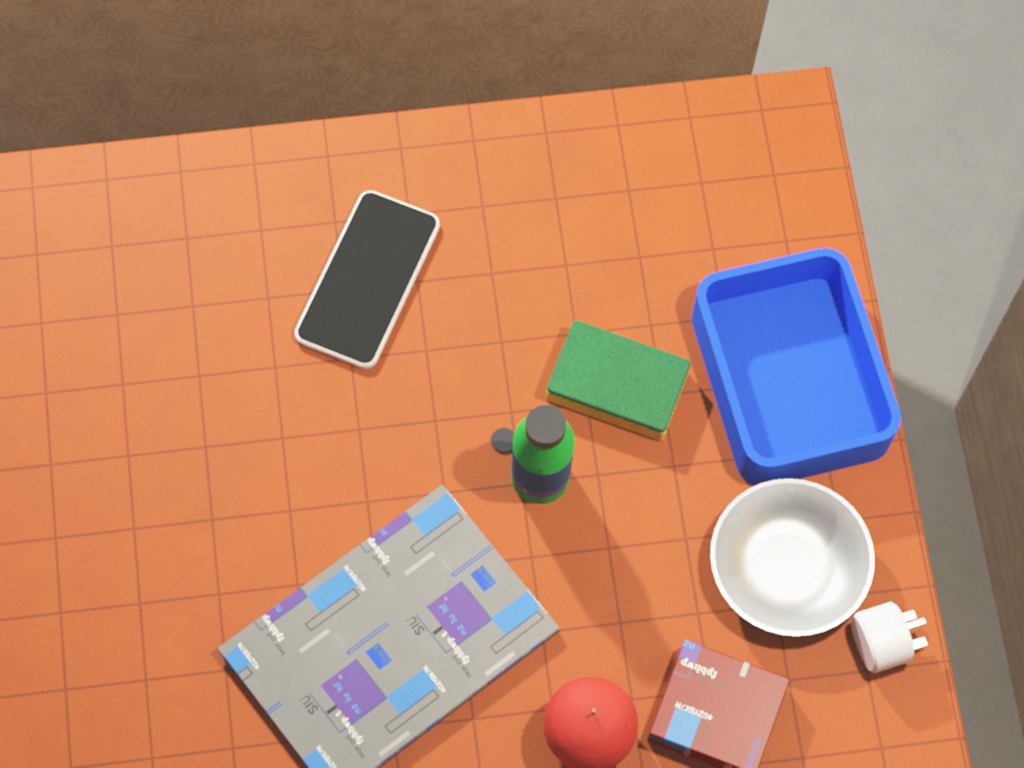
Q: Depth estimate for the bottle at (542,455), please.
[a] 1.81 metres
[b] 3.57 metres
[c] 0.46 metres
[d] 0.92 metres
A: a
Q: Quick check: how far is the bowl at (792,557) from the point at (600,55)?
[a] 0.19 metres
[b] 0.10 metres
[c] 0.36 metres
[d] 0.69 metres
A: d
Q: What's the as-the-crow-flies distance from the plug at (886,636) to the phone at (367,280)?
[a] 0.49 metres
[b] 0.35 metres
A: a
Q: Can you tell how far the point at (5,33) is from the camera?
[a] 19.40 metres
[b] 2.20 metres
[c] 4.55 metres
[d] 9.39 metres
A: b
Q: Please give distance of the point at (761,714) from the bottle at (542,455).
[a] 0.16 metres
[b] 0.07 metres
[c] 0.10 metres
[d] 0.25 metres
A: d
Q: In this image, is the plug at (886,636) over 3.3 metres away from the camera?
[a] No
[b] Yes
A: a
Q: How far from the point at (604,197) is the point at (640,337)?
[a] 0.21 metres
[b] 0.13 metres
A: b
